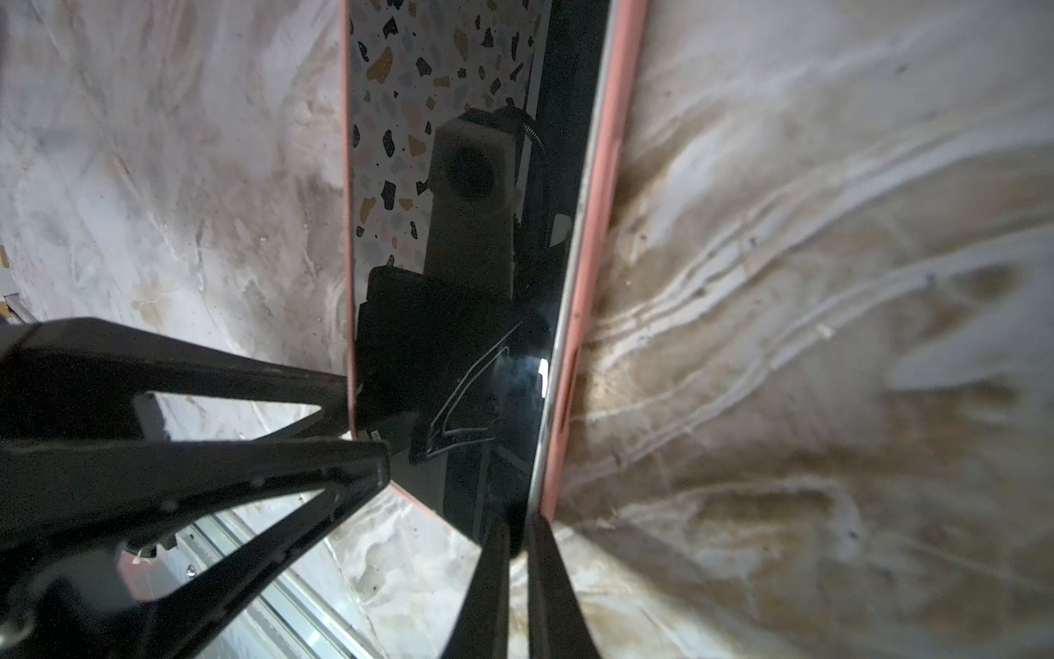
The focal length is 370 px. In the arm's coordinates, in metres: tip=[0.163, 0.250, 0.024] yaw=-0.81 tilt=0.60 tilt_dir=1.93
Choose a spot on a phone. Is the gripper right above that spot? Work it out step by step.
Phone: at (488, 90)
Going straight down, the gripper lands at: (542, 504)
Offset right in the image ≈ -0.011 m
Offset up in the image ≈ 0.099 m
Image right, in the arm's axes = (cos(yaw), sin(yaw)) = (cos(-0.81), sin(-0.81)) = (0.689, -0.724)
Image up, in the arm's axes = (-sin(yaw), cos(yaw)) = (0.724, 0.689)
Move = offset right × image right + offset up × image up = -0.011 × (0.689, -0.724) + 0.099 × (0.724, 0.689) = (0.064, 0.076) m
Target = tip + move = (0.163, 0.250) + (0.064, 0.076) = (0.227, 0.326) m
Distance to move = √(0.064² + 0.076²) = 0.099 m
Lined up (within 0.02 m)? 0.099 ≥ 0.02, so no
